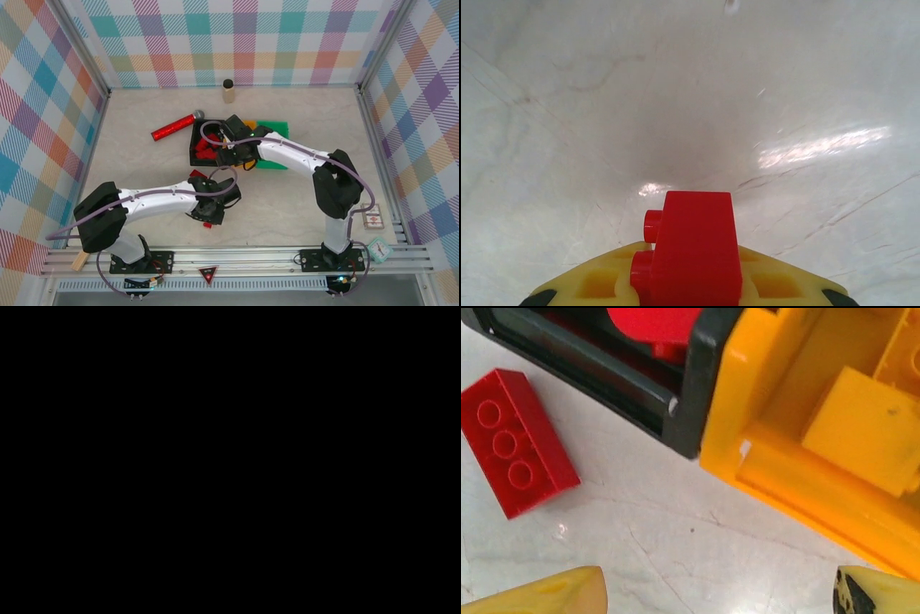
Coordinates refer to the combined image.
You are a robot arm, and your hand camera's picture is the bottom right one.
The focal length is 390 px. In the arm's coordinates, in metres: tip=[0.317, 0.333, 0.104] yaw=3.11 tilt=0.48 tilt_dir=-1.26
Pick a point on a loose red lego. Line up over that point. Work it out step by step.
Loose red lego: at (514, 442)
Spot straight below the gripper: (751, 514)
Offset right in the image ≈ -0.109 m
Offset up in the image ≈ 0.035 m
Image right, in the arm's axes = (cos(yaw), sin(yaw)) = (cos(3.11), sin(3.11)) = (-1.000, 0.032)
Image up, in the arm's axes = (-sin(yaw), cos(yaw)) = (-0.032, -1.000)
Move = offset right × image right + offset up × image up = -0.109 × (-1.000, 0.032) + 0.035 × (-0.032, -1.000) = (0.108, -0.038) m
New position = tip + move = (0.317, 0.333) + (0.108, -0.038) = (0.425, 0.295) m
Length of the move = √(0.108² + (-0.038)²) = 0.114 m
Lined up to begin with (within 0.02 m)? 0.114 ≥ 0.02, so no
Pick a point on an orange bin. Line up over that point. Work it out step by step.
Orange bin: at (782, 311)
Spot straight below the gripper: (751, 514)
Offset right in the image ≈ 0.015 m
Offset up in the image ≈ 0.067 m
Image right, in the arm's axes = (cos(yaw), sin(yaw)) = (cos(3.11), sin(3.11)) = (-1.000, 0.032)
Image up, in the arm's axes = (-sin(yaw), cos(yaw)) = (-0.032, -1.000)
Move = offset right × image right + offset up × image up = 0.015 × (-1.000, 0.032) + 0.067 × (-0.032, -1.000) = (-0.017, -0.067) m
New position = tip + move = (0.317, 0.333) + (-0.017, -0.067) = (0.300, 0.266) m
Length of the move = √((-0.017)² + (-0.067)²) = 0.069 m
Lined up to begin with (within 0.02 m)? 0.069 ≥ 0.02, so no
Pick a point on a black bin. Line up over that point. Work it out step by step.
Black bin: at (697, 360)
Spot straight below the gripper: (751, 514)
Offset right in the image ≈ -0.008 m
Offset up in the image ≈ 0.057 m
Image right, in the arm's axes = (cos(yaw), sin(yaw)) = (cos(3.11), sin(3.11)) = (-1.000, 0.032)
Image up, in the arm's axes = (-sin(yaw), cos(yaw)) = (-0.032, -1.000)
Move = offset right × image right + offset up × image up = -0.008 × (-1.000, 0.032) + 0.057 × (-0.032, -1.000) = (0.006, -0.057) m
New position = tip + move = (0.317, 0.333) + (0.006, -0.057) = (0.323, 0.276) m
Length of the move = √(0.006² + (-0.057)²) = 0.057 m
Lined up to begin with (within 0.02 m)? 0.057 ≥ 0.02, so no
